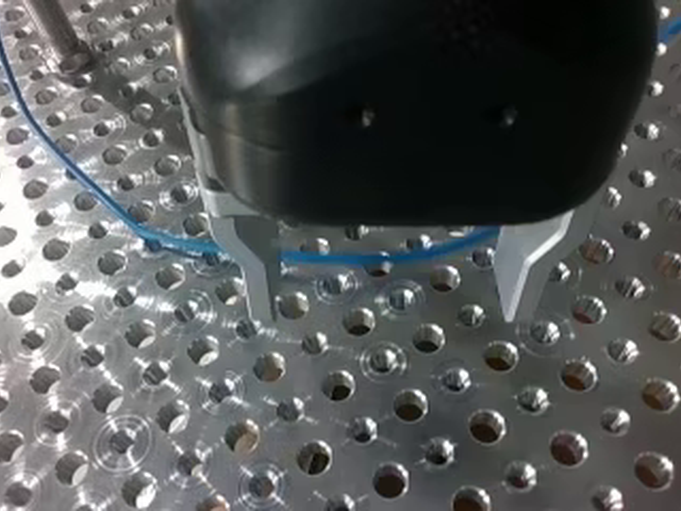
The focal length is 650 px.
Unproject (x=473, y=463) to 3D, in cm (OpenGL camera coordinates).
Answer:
(3.3, -5.2, -16.0)

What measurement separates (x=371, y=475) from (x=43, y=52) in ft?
0.688

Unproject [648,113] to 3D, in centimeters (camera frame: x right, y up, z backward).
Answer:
(10.1, 4.7, -21.5)

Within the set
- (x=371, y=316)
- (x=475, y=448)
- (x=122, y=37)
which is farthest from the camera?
(x=122, y=37)

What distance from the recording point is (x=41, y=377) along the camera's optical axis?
7.27 inches

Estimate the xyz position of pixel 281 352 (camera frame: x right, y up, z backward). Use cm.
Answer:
(-1.6, -2.7, -18.1)

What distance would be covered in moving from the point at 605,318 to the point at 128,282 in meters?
0.140

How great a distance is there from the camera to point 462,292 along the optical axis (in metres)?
0.186

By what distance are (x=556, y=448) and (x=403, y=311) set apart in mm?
54

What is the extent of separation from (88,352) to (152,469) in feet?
0.138

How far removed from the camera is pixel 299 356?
0.180 m

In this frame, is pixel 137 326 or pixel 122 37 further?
pixel 122 37

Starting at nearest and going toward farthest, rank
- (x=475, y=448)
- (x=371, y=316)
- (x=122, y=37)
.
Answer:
(x=475, y=448) < (x=371, y=316) < (x=122, y=37)

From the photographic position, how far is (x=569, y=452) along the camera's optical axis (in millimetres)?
163

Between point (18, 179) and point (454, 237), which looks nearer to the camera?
point (454, 237)

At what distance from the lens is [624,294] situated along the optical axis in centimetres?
18.3

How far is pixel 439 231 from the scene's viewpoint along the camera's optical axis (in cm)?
19.7

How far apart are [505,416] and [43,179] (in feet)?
0.558

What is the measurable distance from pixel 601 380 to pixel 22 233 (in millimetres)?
182

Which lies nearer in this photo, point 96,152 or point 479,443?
point 479,443

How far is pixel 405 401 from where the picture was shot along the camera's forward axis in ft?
0.573

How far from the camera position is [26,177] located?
0.226 m

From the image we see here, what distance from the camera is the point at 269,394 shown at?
6.88 inches
